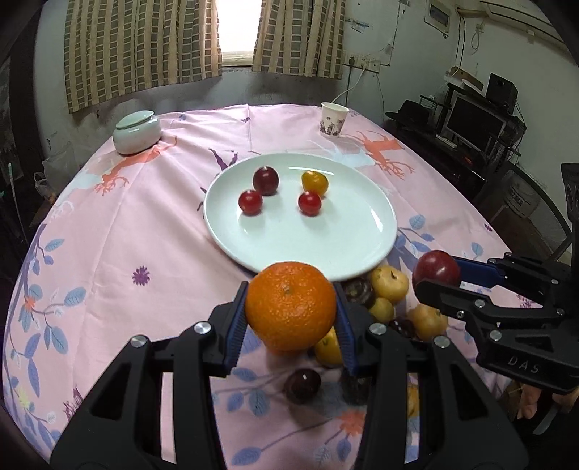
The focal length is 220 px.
What's the as-the-crow-flies distance from the point at <361, 392> to the point at <280, 327>?
A) 20.9 cm B) 40.3 cm C) 10.8 cm
C
How far does the point at <208, 47> sit from the point at <343, 176>?
A) 98.6 cm B) 147.7 cm
A
Out of the point at <280, 327> and the point at <469, 174>, which one is the farther away?
A) the point at <469, 174> B) the point at <280, 327>
A
How far apart, point to point, are the point at <469, 174> and the point at <334, 80>?
A) 89.2 cm B) 140.6 cm
A
Under 6 cm from the camera, the point at <361, 392>?
A) Yes B) No
B
Depth reading at the point at <375, 78>?
A) 108.4 cm B) 29.3 cm C) 56.4 cm
A
Let me know the depth of the point at <334, 80>.
A) 49.6 cm B) 105.8 cm C) 34.0 cm D) 72.5 cm
B
